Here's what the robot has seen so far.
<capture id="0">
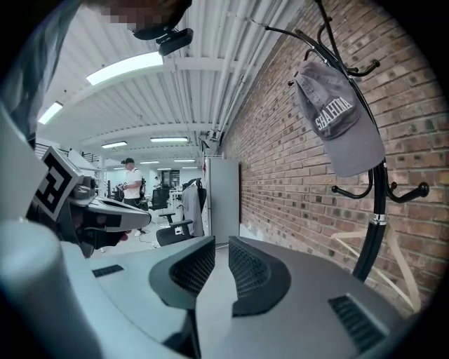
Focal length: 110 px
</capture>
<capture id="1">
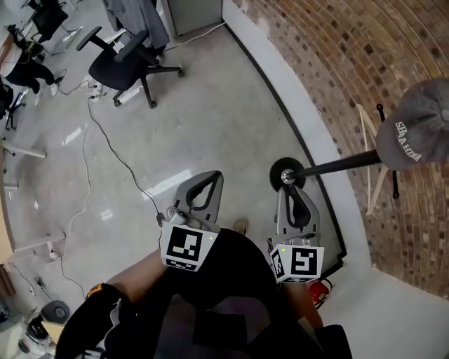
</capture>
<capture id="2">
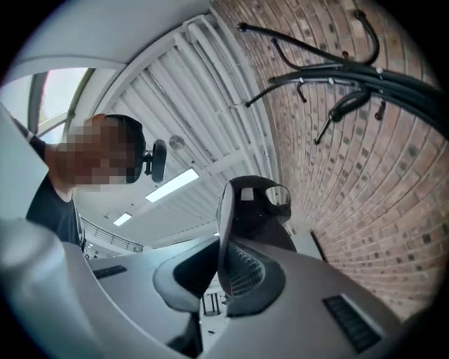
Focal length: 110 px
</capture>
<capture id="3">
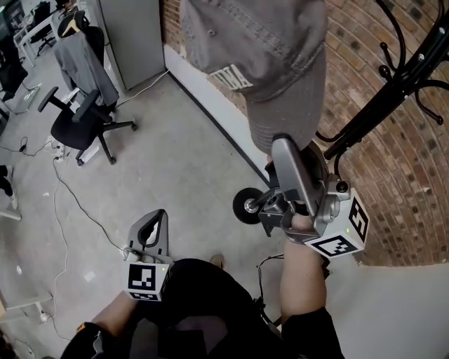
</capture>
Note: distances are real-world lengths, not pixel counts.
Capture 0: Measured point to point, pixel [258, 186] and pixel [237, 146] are 4 ft apart.
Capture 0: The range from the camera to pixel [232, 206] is 6 ft.
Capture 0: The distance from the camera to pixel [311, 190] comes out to 2 ft.
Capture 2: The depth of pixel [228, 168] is 7 ft.
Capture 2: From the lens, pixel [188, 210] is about 9 ft away.
